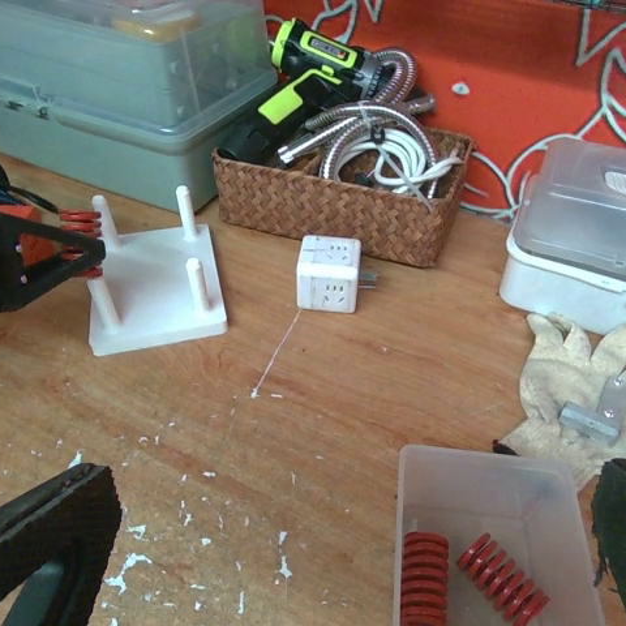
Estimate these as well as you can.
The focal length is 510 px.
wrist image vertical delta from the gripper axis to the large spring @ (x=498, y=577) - 211 mm down
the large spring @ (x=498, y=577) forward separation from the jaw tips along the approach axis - 132 mm
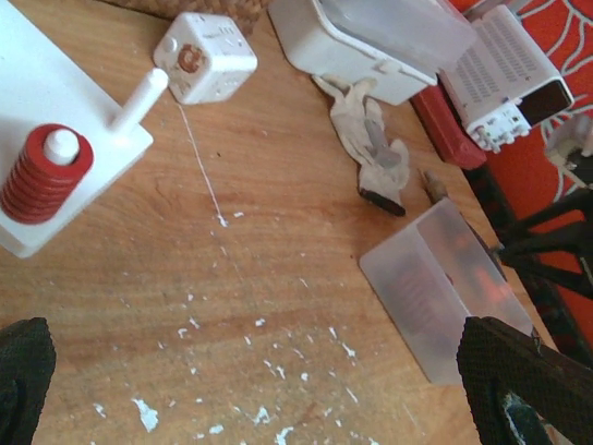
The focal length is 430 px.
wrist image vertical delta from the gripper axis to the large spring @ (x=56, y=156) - 4 mm up
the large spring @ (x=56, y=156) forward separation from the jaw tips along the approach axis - 100 mm
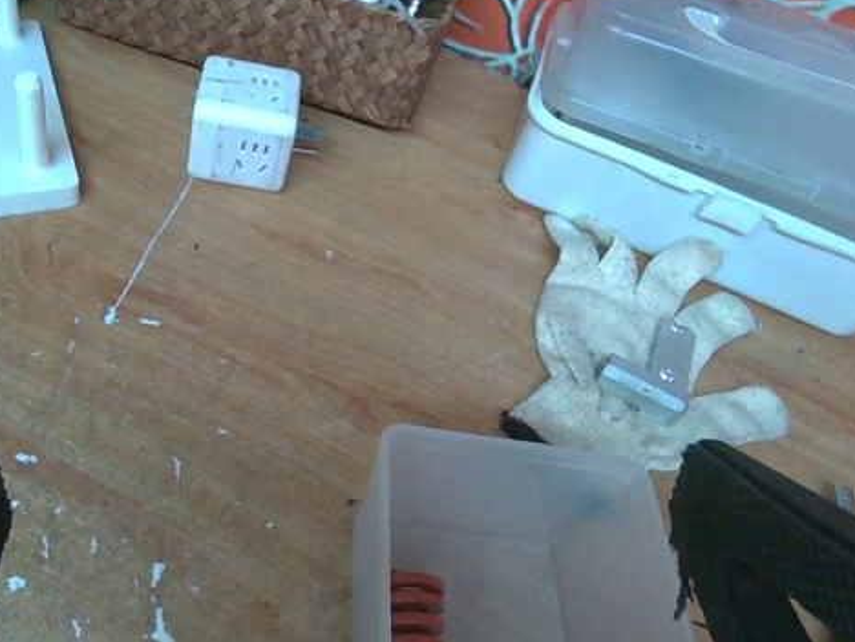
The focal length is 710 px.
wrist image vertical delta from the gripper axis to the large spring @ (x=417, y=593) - 167 mm down
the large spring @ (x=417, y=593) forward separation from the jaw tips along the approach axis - 105 mm
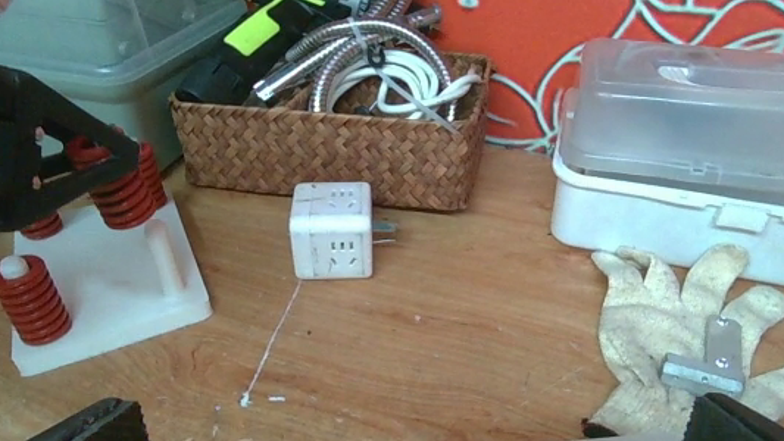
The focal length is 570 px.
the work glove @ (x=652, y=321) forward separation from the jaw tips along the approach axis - 257 mm
